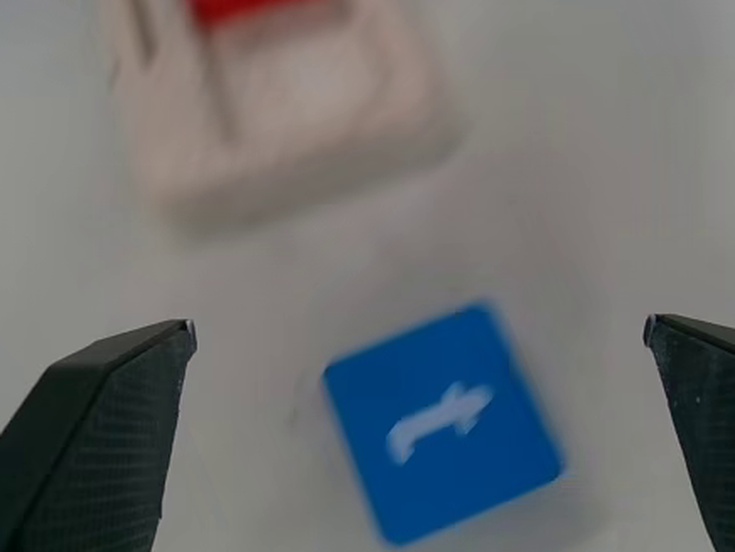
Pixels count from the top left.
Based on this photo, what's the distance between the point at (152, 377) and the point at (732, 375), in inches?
Around 2.9 in.
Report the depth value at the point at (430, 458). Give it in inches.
4.4 in.
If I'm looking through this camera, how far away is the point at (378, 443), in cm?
Depth: 11.3 cm.
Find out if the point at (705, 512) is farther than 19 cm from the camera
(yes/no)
No
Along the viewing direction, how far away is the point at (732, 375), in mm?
79 mm.
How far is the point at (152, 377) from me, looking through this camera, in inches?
Roughly 3.5 in from the viewpoint.
